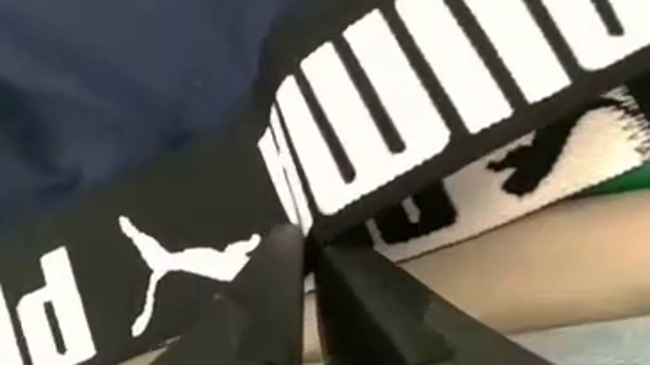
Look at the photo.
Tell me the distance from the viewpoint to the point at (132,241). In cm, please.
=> 12 cm.
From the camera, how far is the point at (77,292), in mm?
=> 123 mm.
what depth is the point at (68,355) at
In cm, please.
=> 12 cm.
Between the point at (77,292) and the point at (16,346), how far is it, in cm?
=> 2 cm.
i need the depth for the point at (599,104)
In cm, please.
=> 10 cm.
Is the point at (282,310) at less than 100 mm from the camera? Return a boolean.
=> True
